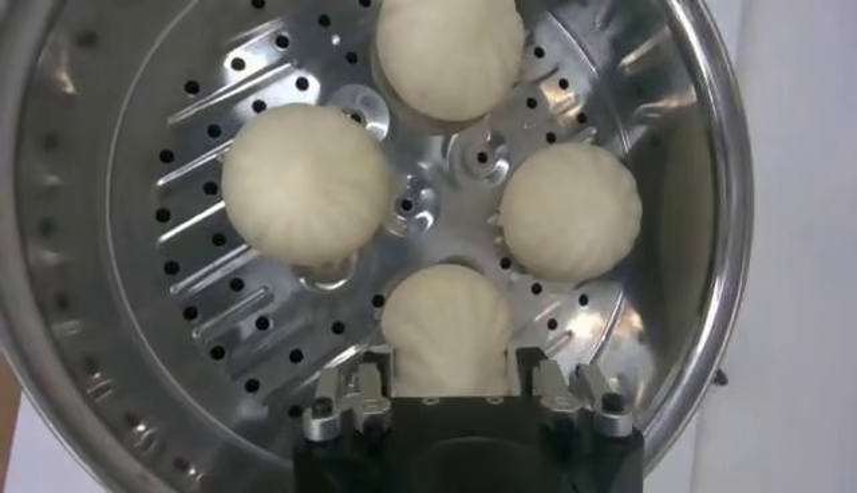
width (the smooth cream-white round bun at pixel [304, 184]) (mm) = 70
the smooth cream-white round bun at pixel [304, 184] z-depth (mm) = 182
